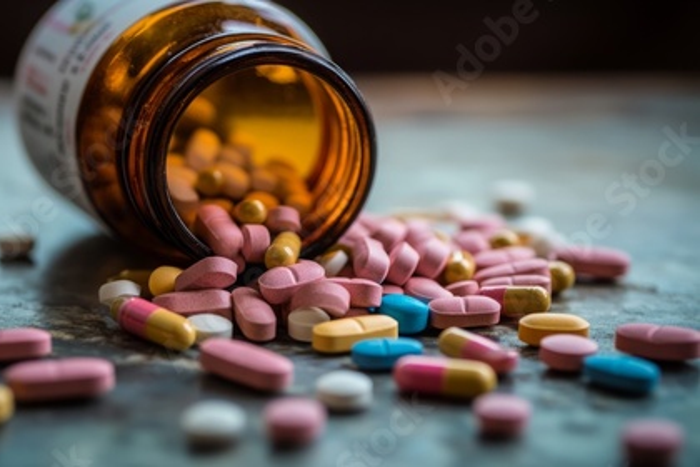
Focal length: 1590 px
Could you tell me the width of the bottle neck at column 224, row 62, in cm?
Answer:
4cm
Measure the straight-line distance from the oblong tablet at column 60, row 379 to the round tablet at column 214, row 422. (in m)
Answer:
0.03m
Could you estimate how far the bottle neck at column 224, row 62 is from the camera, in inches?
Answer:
11in
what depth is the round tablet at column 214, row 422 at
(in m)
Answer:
0.24m
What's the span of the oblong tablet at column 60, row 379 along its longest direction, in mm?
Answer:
17mm
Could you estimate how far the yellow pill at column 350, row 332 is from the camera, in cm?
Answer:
27cm
